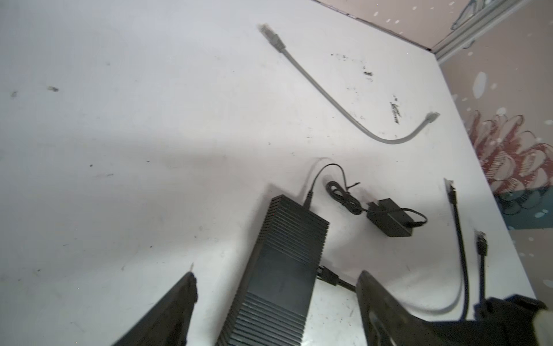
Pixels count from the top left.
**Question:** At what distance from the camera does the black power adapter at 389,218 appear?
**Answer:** Maybe 258 millimeters.

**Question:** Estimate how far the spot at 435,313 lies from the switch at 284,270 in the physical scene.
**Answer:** ~267 millimeters

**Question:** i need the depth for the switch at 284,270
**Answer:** The camera is 183 millimeters from the switch at 284,270.

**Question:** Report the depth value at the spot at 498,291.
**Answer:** 362 millimeters or so.

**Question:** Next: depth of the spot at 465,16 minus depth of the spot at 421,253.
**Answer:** About 227 millimeters further away.

